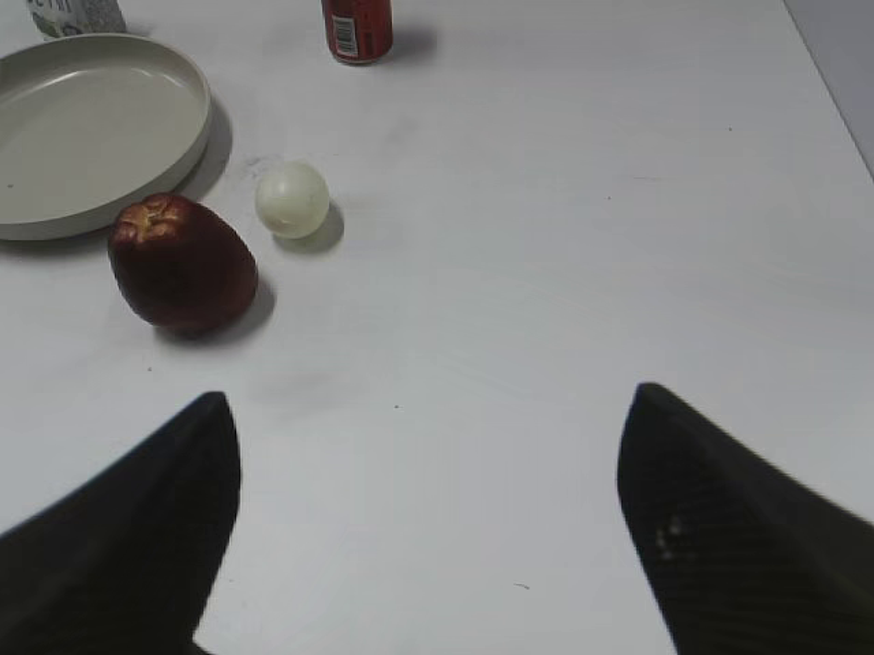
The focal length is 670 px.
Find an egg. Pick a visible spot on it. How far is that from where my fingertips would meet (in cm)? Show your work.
Where the fingertips would meet: pixel (433, 443), depth ≈ 12.1 cm
Egg: pixel (292, 199), depth ≈ 40.3 cm
Ahead = object depth - fingertip depth = 40.3 - 12.1 = 28.2 cm
Right of the fingertips ≈ -8.7 cm
Down from the fingertips ≈ -8.7 cm
Total distance = √(ahead² + right² + down²) = √(28.2² + (-8.7)² + (-8.7)²) = 30.8 cm
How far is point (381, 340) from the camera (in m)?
0.385
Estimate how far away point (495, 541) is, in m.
0.310
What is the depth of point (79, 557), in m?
0.072
